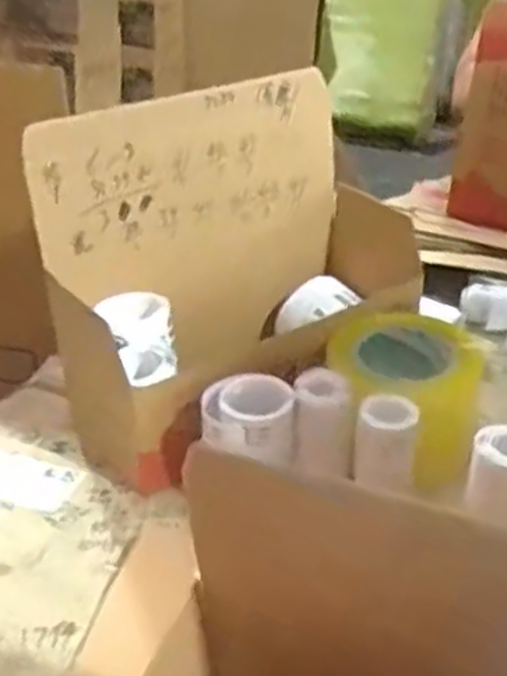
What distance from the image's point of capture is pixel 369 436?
60.9 cm

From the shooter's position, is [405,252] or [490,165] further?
[490,165]

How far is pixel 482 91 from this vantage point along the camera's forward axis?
3.354ft

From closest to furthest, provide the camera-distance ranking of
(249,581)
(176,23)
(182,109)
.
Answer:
(249,581) < (182,109) < (176,23)

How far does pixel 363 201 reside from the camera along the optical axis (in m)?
0.854

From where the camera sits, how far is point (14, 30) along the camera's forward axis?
4.262 feet

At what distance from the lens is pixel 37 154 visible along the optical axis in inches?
25.77

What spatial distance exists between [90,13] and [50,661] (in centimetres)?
98.0

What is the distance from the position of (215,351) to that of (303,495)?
0.991 ft

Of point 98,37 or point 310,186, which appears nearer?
point 310,186

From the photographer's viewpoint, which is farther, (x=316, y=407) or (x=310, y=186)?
(x=310, y=186)

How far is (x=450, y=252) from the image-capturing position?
3.236ft

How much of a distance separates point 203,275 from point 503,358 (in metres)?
0.317

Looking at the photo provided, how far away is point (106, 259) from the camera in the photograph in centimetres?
71.1

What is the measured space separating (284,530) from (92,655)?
161 mm

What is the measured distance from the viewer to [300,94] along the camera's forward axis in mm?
783

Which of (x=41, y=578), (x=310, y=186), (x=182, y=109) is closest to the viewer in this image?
(x=41, y=578)

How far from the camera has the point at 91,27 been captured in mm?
1278

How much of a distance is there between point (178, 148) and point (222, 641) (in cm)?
40.7

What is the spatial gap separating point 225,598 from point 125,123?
383mm

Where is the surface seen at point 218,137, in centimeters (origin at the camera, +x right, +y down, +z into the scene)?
(-2.9, -16.7, 74.1)

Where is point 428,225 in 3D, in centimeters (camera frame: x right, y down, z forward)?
(20.9, -13.3, 103.3)

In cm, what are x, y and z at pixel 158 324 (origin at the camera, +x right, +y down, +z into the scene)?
(-7.9, -1.0, 72.0)
